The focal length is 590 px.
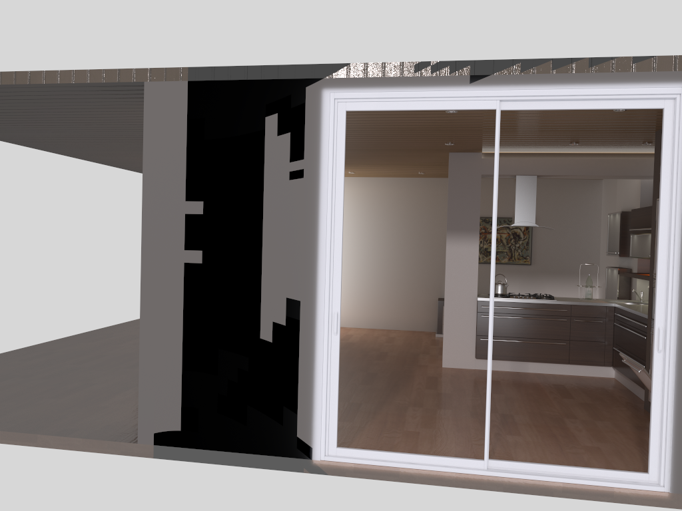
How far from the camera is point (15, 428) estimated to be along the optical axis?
4692mm

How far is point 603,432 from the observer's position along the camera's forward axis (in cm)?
501

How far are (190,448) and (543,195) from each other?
7.64 meters

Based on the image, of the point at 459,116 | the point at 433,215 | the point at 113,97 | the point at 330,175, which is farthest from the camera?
the point at 433,215

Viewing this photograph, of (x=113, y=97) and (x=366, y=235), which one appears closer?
(x=113, y=97)

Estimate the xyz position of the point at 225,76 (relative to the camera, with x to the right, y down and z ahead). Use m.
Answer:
(-0.83, -1.29, 4.25)

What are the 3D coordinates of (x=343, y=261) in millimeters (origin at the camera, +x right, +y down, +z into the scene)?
(54, 114, 10616)

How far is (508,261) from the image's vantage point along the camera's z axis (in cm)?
1012

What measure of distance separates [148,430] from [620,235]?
6288mm

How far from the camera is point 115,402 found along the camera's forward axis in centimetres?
551

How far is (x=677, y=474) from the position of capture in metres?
3.79

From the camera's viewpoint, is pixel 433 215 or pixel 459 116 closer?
pixel 459 116

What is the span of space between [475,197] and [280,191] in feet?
12.4

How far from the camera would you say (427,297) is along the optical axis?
34.1 feet

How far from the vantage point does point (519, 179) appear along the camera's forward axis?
731 centimetres

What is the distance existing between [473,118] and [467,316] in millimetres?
2903

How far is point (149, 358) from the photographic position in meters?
4.40

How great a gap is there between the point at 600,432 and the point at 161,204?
159 inches

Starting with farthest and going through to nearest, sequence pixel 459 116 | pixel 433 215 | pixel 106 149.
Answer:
pixel 433 215 > pixel 106 149 > pixel 459 116

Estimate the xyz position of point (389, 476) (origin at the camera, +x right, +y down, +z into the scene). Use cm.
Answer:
(34, 154, 411)

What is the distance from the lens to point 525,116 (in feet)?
17.0

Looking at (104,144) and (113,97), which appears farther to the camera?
(104,144)

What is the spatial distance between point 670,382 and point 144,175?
153 inches
